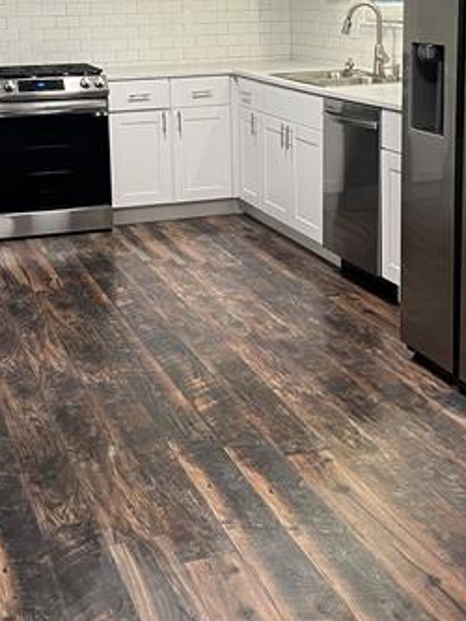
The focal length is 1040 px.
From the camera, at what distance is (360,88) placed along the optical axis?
5.04 meters

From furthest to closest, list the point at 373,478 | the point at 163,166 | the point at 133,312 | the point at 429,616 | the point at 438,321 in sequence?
1. the point at 163,166
2. the point at 133,312
3. the point at 438,321
4. the point at 373,478
5. the point at 429,616

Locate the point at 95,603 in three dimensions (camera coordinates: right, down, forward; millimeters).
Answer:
(-324, 685, 2604)

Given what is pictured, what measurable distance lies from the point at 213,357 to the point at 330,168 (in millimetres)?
1333

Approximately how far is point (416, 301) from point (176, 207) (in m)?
2.69

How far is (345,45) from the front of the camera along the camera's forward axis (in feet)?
19.8

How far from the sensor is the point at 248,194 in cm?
619

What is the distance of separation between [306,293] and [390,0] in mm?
1793

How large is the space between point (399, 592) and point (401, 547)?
0.67 ft

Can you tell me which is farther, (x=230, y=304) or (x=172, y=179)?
(x=172, y=179)

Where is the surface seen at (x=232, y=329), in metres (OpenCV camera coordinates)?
(0.00, 0.07, 4.41)

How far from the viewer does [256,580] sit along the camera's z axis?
2678 millimetres

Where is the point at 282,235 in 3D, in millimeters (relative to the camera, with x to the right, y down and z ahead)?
(278, -423, 5871)

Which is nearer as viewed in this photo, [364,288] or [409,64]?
[409,64]

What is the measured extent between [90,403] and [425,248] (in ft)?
4.32

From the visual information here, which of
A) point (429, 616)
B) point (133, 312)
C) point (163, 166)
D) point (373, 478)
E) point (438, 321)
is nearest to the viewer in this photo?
point (429, 616)

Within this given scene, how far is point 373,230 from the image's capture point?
4.65 metres

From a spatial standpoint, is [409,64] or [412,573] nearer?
[412,573]

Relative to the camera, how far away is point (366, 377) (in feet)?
12.8

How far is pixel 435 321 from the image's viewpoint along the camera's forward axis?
381cm

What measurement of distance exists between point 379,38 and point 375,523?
130 inches

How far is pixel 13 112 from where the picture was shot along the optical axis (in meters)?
5.69

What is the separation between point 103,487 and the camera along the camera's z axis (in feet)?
10.4
